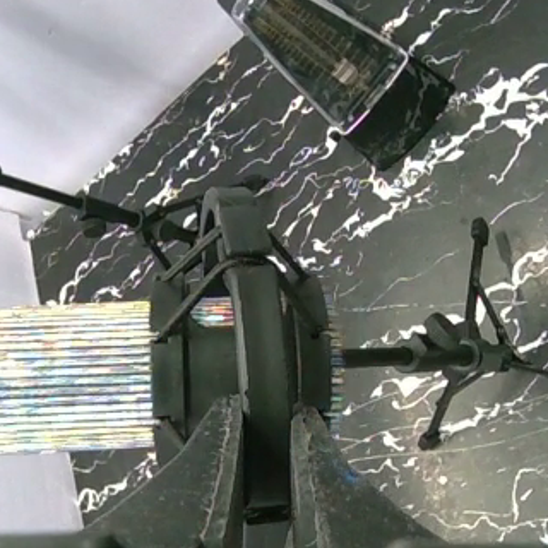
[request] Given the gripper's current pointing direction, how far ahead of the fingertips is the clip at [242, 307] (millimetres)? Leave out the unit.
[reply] 14
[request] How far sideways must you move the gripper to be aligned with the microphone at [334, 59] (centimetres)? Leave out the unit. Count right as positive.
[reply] 4.2
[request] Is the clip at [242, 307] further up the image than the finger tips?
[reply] yes
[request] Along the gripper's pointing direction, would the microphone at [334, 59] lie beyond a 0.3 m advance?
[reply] yes
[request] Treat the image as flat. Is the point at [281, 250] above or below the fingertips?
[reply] above
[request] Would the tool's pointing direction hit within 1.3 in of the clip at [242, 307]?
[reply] yes
